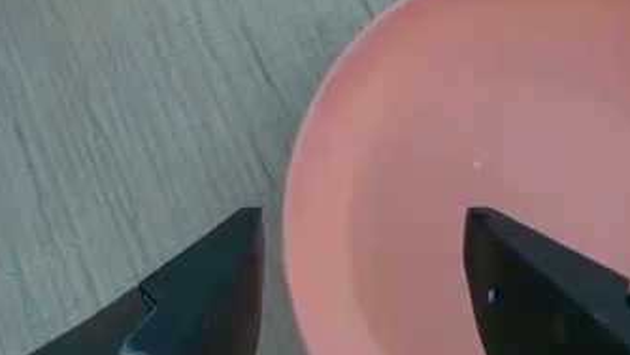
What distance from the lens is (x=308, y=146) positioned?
0.675 feet

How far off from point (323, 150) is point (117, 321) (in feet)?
0.48

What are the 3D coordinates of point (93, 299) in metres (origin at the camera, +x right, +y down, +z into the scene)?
(-0.080, 0.044, 0.225)

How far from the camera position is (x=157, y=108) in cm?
23.6

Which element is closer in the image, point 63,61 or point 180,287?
point 180,287

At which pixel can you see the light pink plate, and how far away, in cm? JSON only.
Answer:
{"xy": [606, 199], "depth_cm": 22.6}

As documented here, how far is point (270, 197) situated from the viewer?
0.23 meters

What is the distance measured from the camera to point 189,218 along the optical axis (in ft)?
0.75

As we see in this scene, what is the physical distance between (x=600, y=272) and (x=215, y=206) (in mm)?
168

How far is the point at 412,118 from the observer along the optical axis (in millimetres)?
223

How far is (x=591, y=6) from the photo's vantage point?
224 millimetres

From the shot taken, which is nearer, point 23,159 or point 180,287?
point 180,287

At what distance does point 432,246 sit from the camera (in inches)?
8.71

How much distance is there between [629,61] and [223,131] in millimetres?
156

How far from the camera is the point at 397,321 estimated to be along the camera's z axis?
21.4 centimetres

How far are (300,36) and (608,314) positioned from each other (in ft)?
0.63

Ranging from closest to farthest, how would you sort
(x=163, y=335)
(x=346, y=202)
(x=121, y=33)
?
(x=163, y=335)
(x=346, y=202)
(x=121, y=33)

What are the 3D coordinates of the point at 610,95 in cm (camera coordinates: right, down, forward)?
(11.2, -3.1, 22.9)
